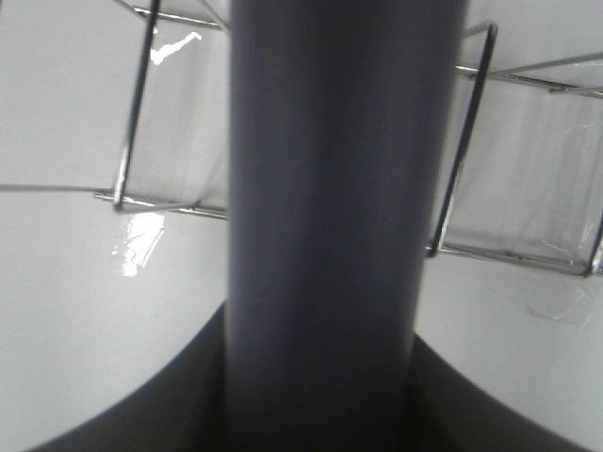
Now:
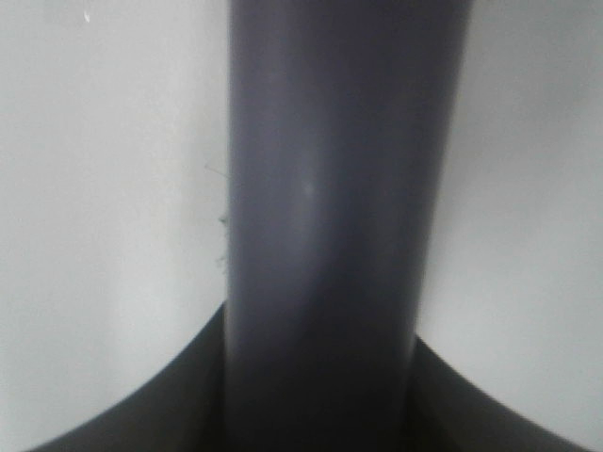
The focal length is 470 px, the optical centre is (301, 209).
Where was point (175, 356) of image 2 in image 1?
on the gripper
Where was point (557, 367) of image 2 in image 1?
out of view
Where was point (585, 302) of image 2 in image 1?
out of view
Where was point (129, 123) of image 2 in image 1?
[161, 336]
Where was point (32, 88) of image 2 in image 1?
[92, 313]
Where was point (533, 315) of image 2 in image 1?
out of view
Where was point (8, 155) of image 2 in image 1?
[64, 361]
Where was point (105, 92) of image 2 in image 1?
[147, 315]
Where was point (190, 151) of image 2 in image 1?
hidden
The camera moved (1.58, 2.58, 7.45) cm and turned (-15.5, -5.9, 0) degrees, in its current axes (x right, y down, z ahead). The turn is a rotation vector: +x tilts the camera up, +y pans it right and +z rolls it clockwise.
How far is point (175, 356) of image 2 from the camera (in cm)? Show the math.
In image 1: it moves with the camera, so can't triangulate
Estimated depth ≈ 8.7 cm
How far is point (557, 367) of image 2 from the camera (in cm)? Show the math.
In image 1: out of view, so can't triangulate
Estimated depth ≈ 18.0 cm
